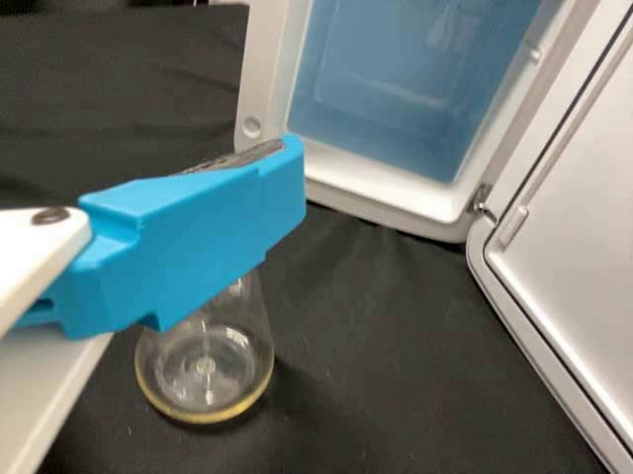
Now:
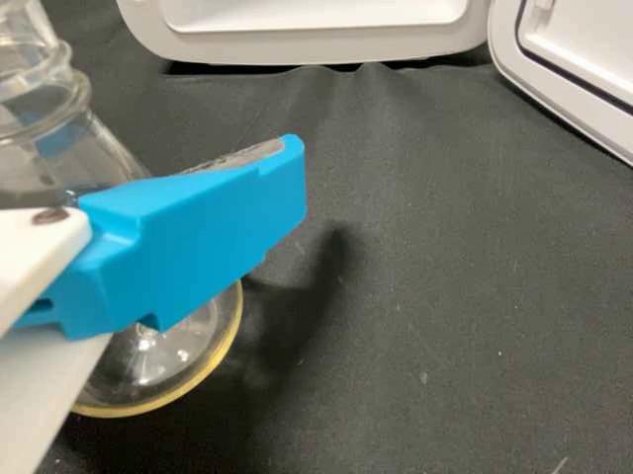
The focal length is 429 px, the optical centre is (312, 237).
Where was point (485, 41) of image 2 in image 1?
[464, 243]
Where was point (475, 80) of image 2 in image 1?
[452, 264]
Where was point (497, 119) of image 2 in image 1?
[457, 297]
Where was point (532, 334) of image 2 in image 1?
[435, 444]
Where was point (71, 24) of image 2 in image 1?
[186, 117]
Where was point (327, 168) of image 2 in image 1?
[339, 291]
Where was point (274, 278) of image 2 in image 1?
[287, 354]
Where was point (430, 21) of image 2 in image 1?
[433, 216]
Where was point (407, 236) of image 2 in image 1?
[378, 356]
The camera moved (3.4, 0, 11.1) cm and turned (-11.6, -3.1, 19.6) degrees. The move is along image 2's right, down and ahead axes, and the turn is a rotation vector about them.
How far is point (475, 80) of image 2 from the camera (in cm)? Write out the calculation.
Match in image 1: (452, 264)
Lens distortion: small
Corrected for the turn = (452, 264) rotated by (11.6, 3.1, -19.6) degrees = (467, 123)
Shift in y = 123 - 80 = 43 px
Pixels from centre = 123 - 237 = -114 px
Depth = (focal length * move down - pixels from centre * move ahead) / shift = (429 * 0 - (-114) * 11.1) / 43 = (0 - (-1265.4)) / 43 = 1265.4 / 43 = 29.4 cm
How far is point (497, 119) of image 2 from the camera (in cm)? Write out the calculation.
Match in image 1: (457, 297)
Lens distortion: small
Corrected for the turn = (457, 297) rotated by (11.6, 3.1, -19.6) degrees = (481, 154)
Shift in y = 154 - 119 = 35 px
Pixels from centre = 154 - 237 = -83 px
Depth = (focal length * move down - pixels from centre * move ahead) / shift = (429 * 0 - (-83) * 11.1) / 35 = (0 - (-921.3)) / 35 = 921.3 / 35 = 26.3 cm
